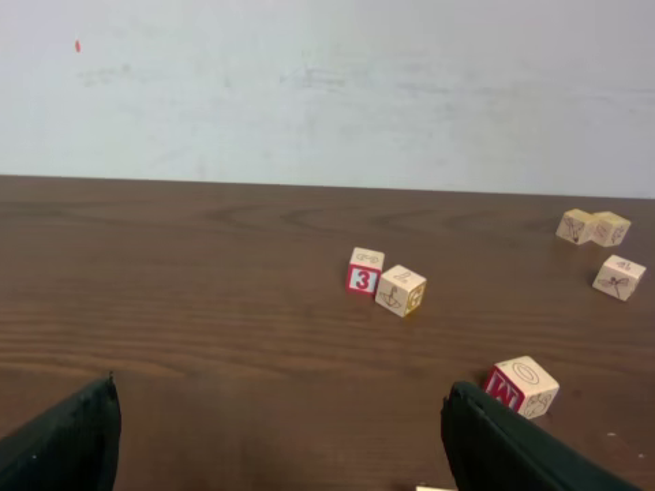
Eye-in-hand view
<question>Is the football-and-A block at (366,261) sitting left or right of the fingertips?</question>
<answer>right</answer>
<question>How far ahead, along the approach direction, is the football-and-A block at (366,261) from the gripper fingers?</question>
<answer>0.286 m</answer>
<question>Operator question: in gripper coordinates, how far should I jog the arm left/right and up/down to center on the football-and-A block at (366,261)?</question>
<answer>0.076 m to the right, 0.117 m down</answer>
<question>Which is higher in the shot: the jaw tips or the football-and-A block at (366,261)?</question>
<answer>the football-and-A block at (366,261)</answer>
